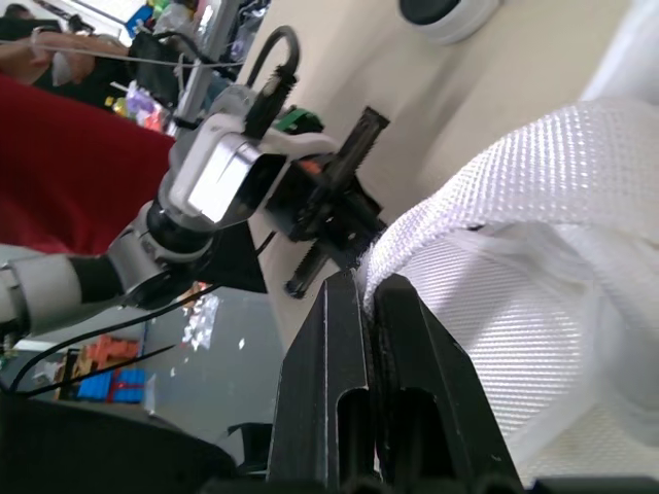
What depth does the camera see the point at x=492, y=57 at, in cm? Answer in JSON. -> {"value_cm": 23.2}
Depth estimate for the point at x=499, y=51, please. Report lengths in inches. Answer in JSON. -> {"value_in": 9.0}
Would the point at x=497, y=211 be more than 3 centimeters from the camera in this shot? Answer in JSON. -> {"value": true}
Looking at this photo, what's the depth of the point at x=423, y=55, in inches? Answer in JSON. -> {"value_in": 11.1}
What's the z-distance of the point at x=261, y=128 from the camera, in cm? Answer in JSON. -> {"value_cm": 18.5}
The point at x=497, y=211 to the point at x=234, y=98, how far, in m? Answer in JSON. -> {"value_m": 0.237}
